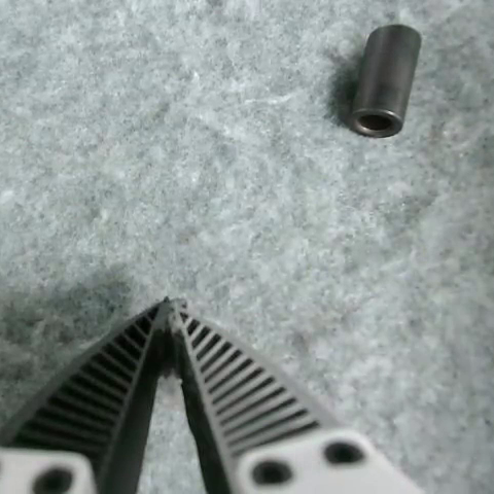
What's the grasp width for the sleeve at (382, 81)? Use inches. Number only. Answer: 0.7
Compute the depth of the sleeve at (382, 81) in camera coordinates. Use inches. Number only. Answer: 6.0
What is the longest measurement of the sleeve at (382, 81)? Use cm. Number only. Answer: 3.8
